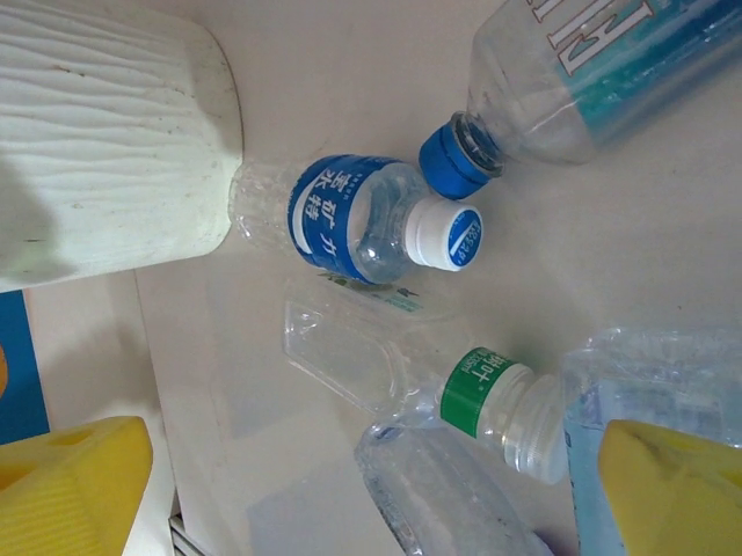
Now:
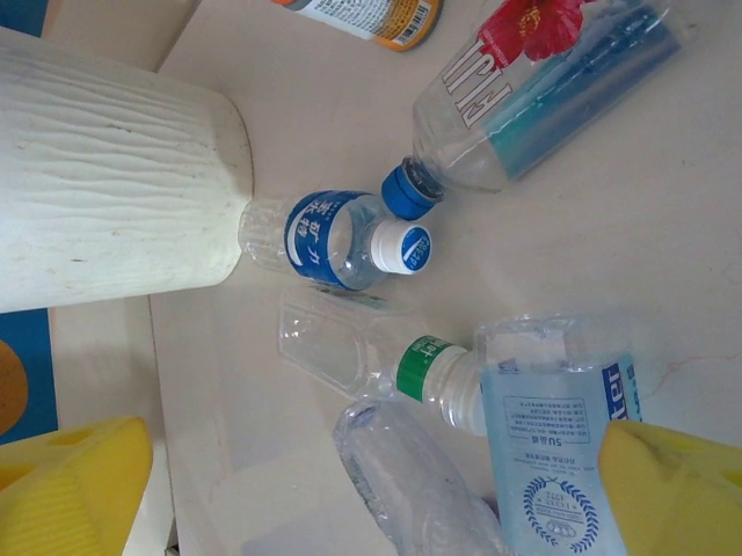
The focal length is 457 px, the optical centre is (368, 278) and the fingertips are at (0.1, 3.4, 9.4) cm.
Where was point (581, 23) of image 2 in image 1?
out of view
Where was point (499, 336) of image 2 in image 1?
[603, 381]
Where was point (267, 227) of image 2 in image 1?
[264, 201]
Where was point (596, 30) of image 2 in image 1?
out of view
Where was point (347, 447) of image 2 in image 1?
[372, 470]
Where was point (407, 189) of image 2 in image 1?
[457, 159]
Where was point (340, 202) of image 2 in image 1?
[361, 174]
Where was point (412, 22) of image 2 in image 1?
out of view
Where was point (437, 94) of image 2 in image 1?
[517, 21]
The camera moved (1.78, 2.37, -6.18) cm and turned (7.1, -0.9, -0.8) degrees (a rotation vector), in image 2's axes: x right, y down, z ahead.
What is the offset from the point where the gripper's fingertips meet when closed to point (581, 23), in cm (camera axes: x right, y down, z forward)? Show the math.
Same point in image 1: out of view, so can't triangulate
Estimated depth ≈ 16.4 cm
Right of the camera ≈ 7.7 cm
Down from the camera ≈ -9.3 cm
From the fingertips = (right, down, depth) - fingertips = (7.7, -9.3, 16.4) - (0.1, 3.4, 9.4) = (7.6, -12.7, 7.0) cm
Between the fingers? no
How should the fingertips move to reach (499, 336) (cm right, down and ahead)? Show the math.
Same point in image 1: (603, 381)
Lens distortion: small
Corrected for the turn = (603, 381) rotated by (-7.1, 0.9, 0.8) degrees = (619, 447)
Shift in x = 619 - 499 = 120 px
Pixels from centre = 619 - 368 = 251 px
Depth = (focal length × move right - pixels from centre × move ahead) / shift = (457 × 1.78 - 251 × (-6.18)) / 120 = (813.46 - (-1551.18)) / 120 = 2364.64 / 120 = 19.7 cm
Right of the camera = (x - centre x) × depth / focal length = (499 - 368) × 19.7 / 457 = 5.6 cm
Down from the camera = (y - centre y) × depth / focal length = (336 - 278) × 19.7 / 457 = 2.5 cm
From the fingertips = (right, down, depth) - fingertips = (5.6, 2.5, 19.7) - (0.1, 3.4, 9.4) = (5.5, -0.9, 10.3) cm
Between the fingers? no
